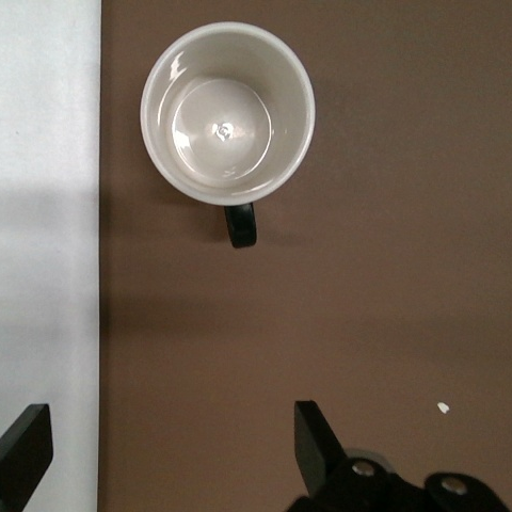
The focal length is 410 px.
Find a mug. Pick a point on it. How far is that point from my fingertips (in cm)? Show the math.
Where the fingertips would meet: at (173, 408), depth ≈ 16.4 cm
Mug: at (227, 114), depth ≈ 29.9 cm
Forward = object depth − fingertip depth = 29.9 − 16.4 = 13.5 cm
Right of the fingertips ≈ 3.0 cm
Down from the fingertips ≈ -16.3 cm
Straight-line distance = √(forward² + right² + down²) = √(13.5² + 3.0² + (-16.3)²) = 21.4 cm
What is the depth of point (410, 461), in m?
0.35
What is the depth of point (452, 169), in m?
0.31
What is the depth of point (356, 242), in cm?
31.9
